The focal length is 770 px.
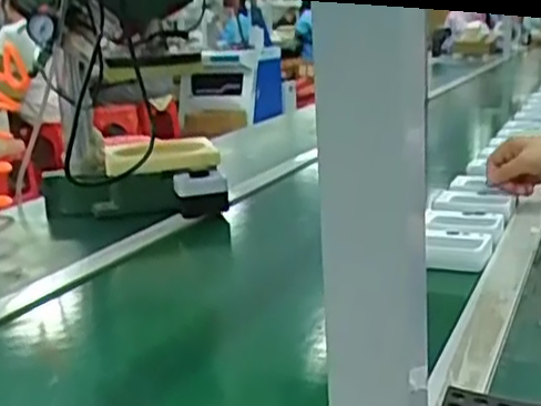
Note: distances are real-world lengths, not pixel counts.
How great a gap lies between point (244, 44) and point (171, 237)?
121.8cm

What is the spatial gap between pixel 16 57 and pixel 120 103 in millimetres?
1367

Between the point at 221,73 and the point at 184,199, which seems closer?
the point at 184,199

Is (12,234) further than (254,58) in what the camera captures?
No

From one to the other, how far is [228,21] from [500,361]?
1576 millimetres

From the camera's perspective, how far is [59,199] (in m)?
0.953

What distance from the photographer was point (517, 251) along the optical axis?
822mm

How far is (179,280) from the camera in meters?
1.010

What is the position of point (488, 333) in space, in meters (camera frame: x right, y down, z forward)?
(0.171, 0.103, 0.610)

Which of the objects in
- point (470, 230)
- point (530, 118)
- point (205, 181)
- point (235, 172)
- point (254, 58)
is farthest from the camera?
point (254, 58)

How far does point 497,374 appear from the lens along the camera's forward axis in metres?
0.554

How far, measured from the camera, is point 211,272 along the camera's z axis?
3.301 ft

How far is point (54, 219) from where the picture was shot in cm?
98.2

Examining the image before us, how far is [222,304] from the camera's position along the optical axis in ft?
3.431

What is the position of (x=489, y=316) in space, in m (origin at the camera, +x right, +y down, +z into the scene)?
(0.183, 0.095, 0.648)

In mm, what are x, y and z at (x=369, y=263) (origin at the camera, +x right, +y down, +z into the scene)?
(46, 28, 356)

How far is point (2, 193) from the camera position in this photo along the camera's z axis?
0.971 m

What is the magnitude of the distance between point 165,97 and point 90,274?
148.5cm

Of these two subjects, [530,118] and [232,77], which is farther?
[232,77]

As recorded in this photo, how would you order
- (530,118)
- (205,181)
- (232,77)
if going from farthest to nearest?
1. (232,77)
2. (530,118)
3. (205,181)

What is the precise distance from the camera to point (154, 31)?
848 mm

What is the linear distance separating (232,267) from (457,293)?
0.323 m

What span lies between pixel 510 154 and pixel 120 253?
0.486m
